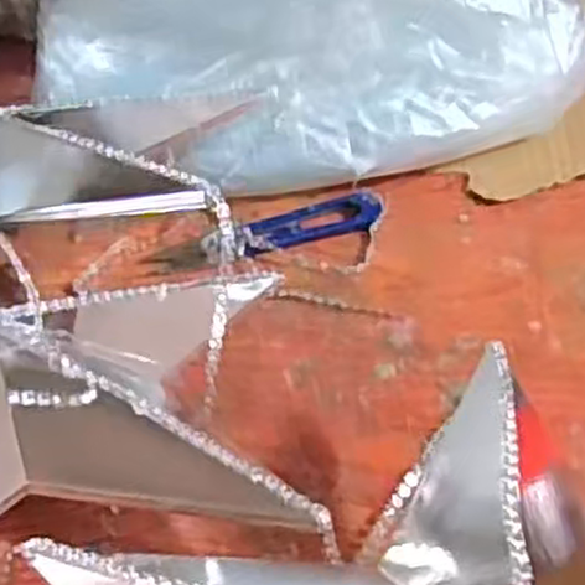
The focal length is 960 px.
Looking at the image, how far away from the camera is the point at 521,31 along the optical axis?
0.48 meters

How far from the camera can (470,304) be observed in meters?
0.45

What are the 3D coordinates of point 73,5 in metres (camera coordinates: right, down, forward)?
(-0.122, -0.160, 0.526)

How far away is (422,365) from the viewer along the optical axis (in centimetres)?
41.6

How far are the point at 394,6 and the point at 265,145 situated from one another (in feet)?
0.31

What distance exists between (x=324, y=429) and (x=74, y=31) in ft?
0.88

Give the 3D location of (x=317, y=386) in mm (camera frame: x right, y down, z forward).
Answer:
(11, 39, 411)

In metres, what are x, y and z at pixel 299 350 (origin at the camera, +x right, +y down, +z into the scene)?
(0.003, 0.025, 0.427)

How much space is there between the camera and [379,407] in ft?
1.32

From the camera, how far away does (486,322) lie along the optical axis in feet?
1.43

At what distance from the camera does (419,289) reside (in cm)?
45.5

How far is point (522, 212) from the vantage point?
493 millimetres

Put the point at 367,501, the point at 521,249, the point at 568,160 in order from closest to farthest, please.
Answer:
the point at 367,501, the point at 521,249, the point at 568,160

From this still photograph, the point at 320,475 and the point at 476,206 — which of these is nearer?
the point at 320,475

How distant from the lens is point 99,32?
511mm

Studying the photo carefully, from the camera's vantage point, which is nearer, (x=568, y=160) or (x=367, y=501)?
(x=367, y=501)

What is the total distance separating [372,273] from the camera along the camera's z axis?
46.3 centimetres

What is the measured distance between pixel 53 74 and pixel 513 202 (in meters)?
0.25

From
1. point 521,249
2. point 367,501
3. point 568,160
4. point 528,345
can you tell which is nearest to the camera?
point 367,501

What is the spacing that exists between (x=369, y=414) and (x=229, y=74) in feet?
0.65

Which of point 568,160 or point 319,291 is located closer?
point 319,291

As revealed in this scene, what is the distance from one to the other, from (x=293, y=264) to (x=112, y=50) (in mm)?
156

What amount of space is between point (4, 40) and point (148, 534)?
1.339 ft
